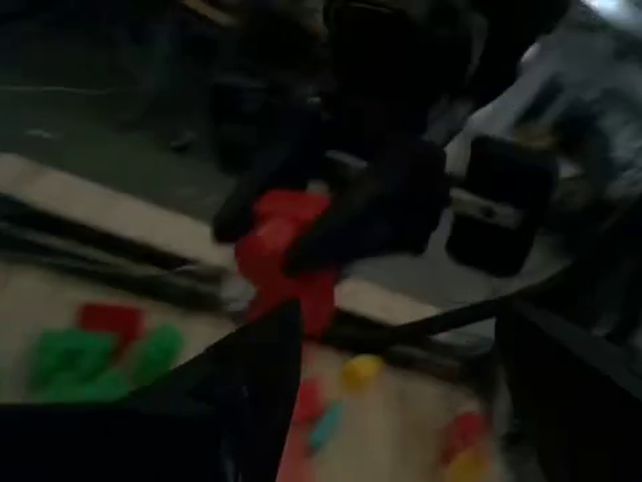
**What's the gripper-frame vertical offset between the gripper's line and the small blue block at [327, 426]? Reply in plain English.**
To bring the jaws onto the small blue block at [327, 426] vertically in the wrist view, the gripper should travel 308 millimetres down.

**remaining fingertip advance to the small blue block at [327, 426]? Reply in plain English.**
Measured along the approach axis, the fingertips are short of the small blue block at [327, 426] by 297 millimetres.

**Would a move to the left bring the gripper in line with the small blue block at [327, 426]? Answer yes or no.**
Yes

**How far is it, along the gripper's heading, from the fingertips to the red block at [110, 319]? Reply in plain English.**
The fingertips would come level with the red block at [110, 319] after a forward move of 277 millimetres.

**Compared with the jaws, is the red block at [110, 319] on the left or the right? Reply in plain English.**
For alignment with the red block at [110, 319], the direction of travel is left.

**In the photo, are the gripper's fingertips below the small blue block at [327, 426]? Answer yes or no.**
No.

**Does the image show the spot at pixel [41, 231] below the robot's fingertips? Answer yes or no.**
No.

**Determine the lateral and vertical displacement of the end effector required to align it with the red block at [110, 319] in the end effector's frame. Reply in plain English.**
The alignment correction needed for the red block at [110, 319] in gripper coordinates is 265 millimetres left and 159 millimetres down.

